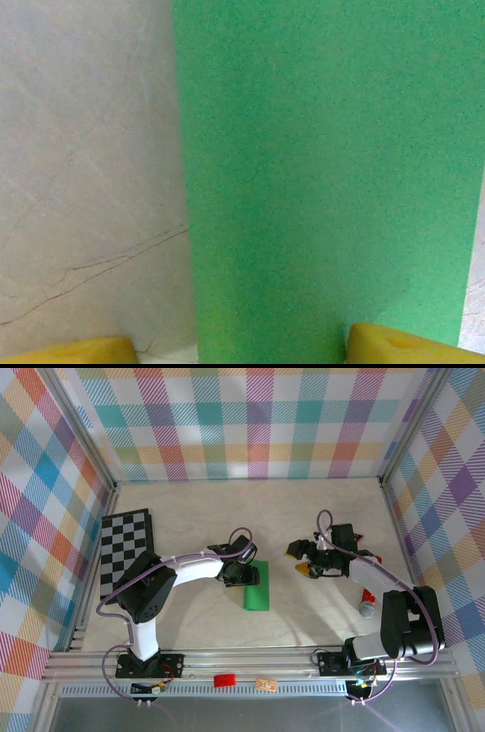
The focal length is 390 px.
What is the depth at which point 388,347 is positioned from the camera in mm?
76

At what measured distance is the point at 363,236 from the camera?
90mm

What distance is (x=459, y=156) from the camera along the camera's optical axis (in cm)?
9.7

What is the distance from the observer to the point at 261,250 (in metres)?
0.080

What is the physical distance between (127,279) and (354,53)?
0.064 metres

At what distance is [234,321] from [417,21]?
0.241ft

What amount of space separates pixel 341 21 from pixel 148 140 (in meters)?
0.043

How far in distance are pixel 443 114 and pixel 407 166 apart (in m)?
0.015

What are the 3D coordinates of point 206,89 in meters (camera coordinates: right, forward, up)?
(-0.007, 0.072, 0.017)

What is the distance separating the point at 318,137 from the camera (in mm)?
77

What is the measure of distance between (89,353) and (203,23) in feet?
0.219

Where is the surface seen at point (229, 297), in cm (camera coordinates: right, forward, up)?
(-0.3, 8.1, -2.5)

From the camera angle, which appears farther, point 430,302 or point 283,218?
point 430,302

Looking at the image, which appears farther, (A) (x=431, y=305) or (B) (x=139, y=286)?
(A) (x=431, y=305)

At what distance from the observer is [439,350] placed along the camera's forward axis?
0.244 feet

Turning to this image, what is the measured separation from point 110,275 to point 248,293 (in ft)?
0.095

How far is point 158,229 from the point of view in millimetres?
78

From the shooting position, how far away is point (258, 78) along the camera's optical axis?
7.2 centimetres

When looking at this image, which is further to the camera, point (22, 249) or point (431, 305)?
point (431, 305)

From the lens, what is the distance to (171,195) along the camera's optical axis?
77 millimetres

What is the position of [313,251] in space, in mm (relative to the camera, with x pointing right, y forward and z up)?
(16, 85, -15)
